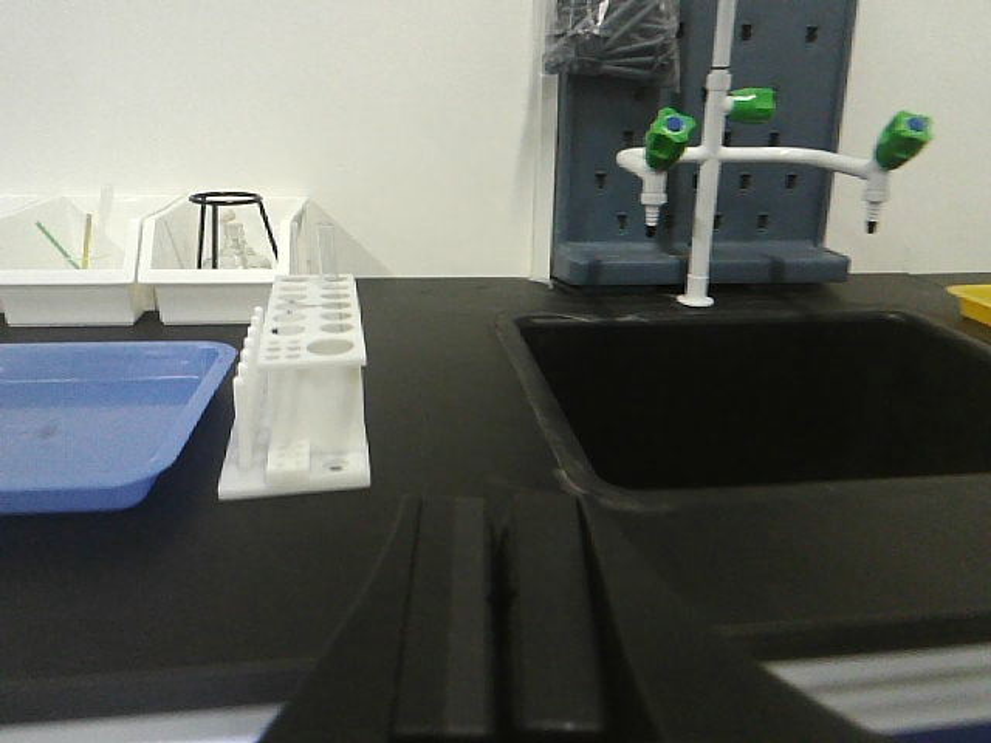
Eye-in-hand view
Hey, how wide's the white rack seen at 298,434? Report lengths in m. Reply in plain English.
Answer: About 0.085 m.
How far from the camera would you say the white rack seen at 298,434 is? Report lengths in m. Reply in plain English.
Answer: 0.537 m.
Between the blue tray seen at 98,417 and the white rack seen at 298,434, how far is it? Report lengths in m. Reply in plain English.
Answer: Best guess: 0.203 m.
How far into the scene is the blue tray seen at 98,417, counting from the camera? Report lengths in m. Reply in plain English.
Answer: Its depth is about 0.625 m.
